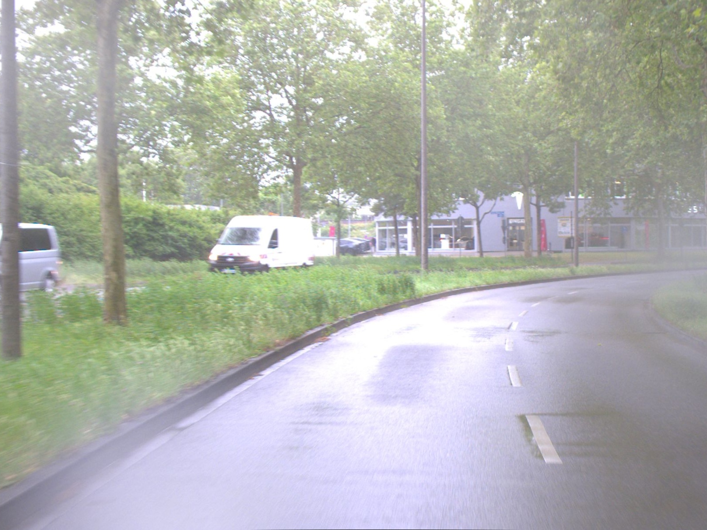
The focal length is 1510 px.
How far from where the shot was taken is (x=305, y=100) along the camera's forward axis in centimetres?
7078

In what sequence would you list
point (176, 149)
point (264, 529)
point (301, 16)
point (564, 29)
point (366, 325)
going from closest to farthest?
point (264, 529) → point (366, 325) → point (564, 29) → point (176, 149) → point (301, 16)

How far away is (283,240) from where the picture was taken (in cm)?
5507

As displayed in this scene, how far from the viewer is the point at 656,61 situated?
38987mm

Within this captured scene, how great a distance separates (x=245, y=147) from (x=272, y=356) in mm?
47785

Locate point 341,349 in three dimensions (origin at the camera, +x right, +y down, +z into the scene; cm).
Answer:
(-17, 117, 2110)

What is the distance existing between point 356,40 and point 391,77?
245 cm

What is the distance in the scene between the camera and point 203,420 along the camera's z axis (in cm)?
1292

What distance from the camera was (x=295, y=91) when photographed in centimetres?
7315

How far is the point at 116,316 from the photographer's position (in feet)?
67.2

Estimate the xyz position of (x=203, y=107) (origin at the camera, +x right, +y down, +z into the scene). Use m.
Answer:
(-5.33, -5.60, 54.03)

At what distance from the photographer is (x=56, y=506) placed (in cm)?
844

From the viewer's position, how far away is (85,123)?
5178 centimetres

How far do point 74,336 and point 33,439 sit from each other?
9.58 m

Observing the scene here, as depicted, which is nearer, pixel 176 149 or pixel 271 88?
pixel 176 149

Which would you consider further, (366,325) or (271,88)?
(271,88)

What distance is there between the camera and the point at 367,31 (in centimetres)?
7065

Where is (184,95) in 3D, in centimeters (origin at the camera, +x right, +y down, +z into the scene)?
(-597, -598, 5370)

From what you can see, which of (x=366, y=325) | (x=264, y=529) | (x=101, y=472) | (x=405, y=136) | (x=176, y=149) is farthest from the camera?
(x=405, y=136)

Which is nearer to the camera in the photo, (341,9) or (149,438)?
(149,438)

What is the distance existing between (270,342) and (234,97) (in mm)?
35831

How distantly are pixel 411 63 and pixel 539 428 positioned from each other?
196 ft

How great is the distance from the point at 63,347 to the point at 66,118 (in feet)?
117
